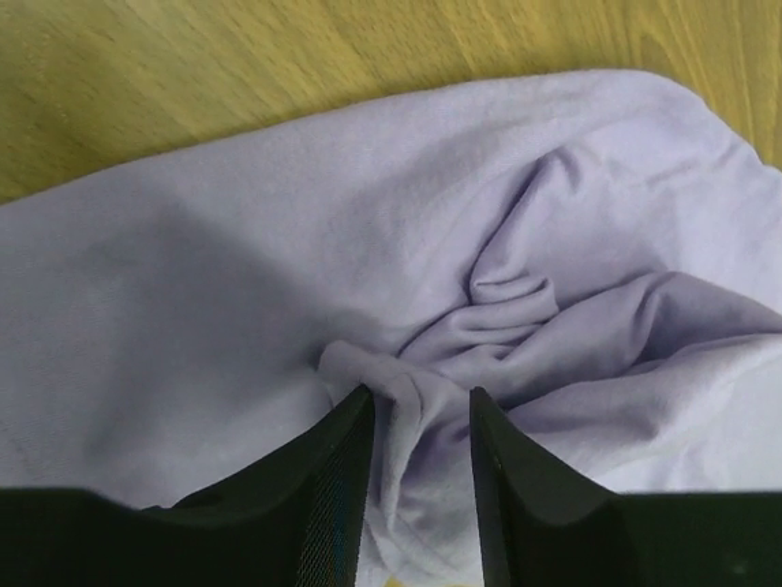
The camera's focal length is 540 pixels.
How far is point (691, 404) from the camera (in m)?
0.16
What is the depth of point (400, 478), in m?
0.16
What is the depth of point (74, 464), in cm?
12.8
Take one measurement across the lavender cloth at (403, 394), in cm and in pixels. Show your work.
True size ≈ 15.0 cm
Edge pixels: (350, 108), (439, 585)
Size in pixels = √((439 - 350)² + (585 - 108)²) = 485 px
